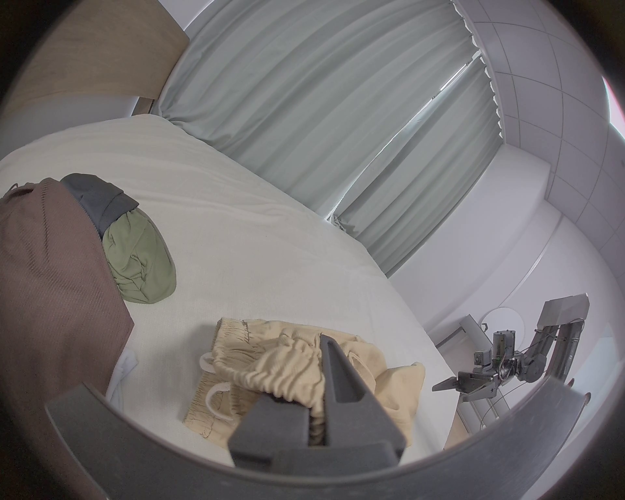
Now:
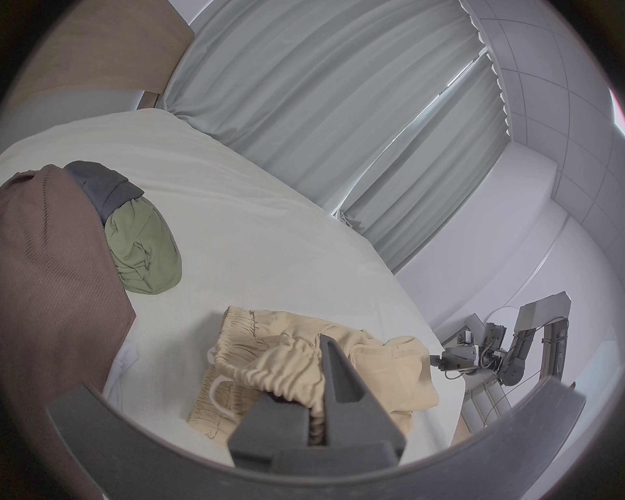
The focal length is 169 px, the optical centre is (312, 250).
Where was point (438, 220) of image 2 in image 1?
[432, 223]
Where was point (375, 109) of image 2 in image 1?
[368, 114]
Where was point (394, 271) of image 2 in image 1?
[387, 275]
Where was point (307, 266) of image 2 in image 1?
[299, 273]
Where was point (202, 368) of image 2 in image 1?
[196, 373]
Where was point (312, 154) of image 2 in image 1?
[306, 159]
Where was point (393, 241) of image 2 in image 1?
[387, 245]
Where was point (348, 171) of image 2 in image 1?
[341, 176]
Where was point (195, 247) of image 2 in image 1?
[189, 257]
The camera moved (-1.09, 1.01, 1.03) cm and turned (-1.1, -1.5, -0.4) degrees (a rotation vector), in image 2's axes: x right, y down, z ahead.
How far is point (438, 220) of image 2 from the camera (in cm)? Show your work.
In image 1: (432, 223)
Lens distortion: too large to triangulate
Estimated depth: about 170.0 cm
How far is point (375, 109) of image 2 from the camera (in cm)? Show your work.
In image 1: (368, 114)
Lens distortion: too large to triangulate
Estimated depth: about 88.5 cm
